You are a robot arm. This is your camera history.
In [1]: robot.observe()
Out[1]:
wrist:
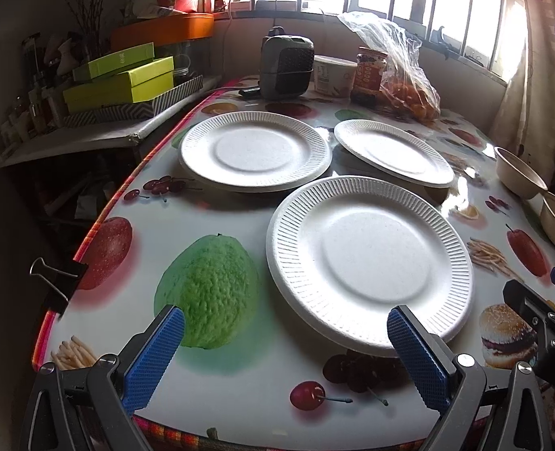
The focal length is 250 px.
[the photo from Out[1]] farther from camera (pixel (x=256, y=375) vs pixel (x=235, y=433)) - pixel (x=256, y=375)
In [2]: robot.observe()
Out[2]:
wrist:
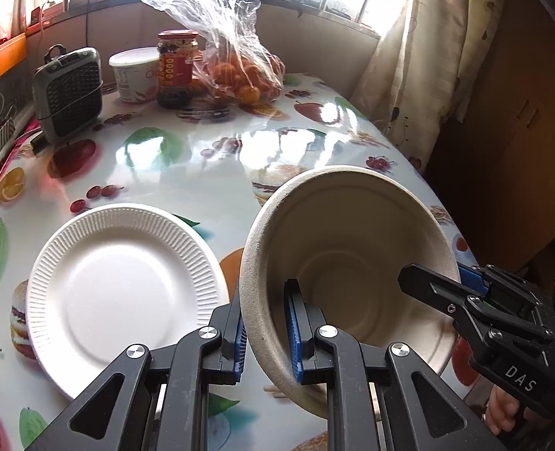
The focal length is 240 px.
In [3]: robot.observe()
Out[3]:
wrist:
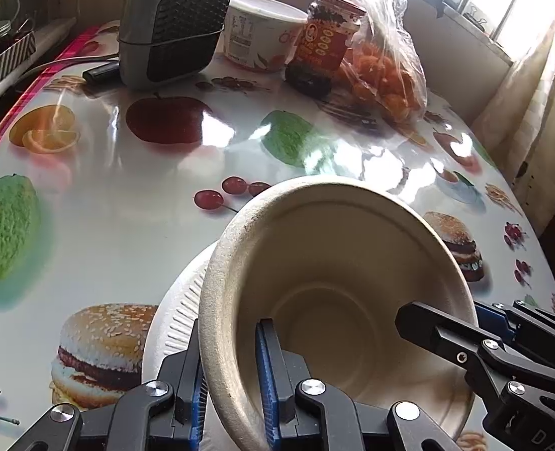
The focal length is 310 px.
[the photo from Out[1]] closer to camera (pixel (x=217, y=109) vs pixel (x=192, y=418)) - pixel (x=192, y=418)
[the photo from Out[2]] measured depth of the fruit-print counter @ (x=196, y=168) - 10.4 inches
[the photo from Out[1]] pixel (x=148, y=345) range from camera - 2.9 inches
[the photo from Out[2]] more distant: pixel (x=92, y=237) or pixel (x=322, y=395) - pixel (x=92, y=237)
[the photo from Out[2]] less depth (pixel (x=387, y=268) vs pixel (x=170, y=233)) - pixel (x=387, y=268)
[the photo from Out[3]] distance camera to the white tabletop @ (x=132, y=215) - 7.4 inches
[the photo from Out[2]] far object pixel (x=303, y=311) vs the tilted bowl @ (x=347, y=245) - the tilted bowl @ (x=347, y=245)
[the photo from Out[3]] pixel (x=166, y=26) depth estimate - 8.6 inches
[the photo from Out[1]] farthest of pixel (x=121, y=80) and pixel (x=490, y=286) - pixel (x=121, y=80)
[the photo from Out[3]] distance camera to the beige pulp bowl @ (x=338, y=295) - 6.1 inches
